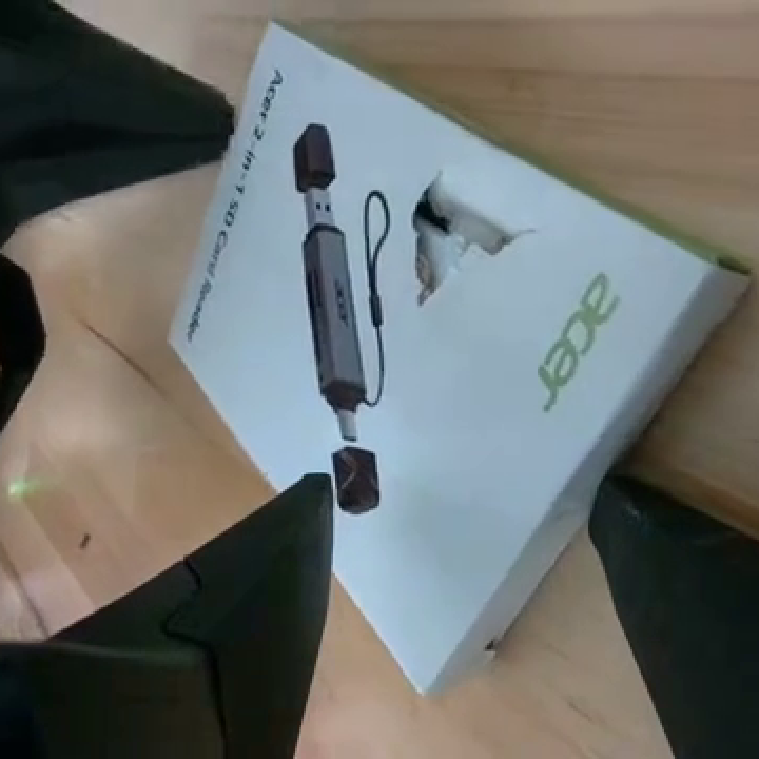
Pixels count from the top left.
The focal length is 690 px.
Operator: For a straight-on approach to the box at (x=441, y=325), what lateral and vertical repositioning does the gripper need first?
Robot: 0.5 cm left / 2.7 cm up
Operator: How far forward along the approach axis does the box sit relative to the gripper's fingertips?
Robot: 1.1 cm
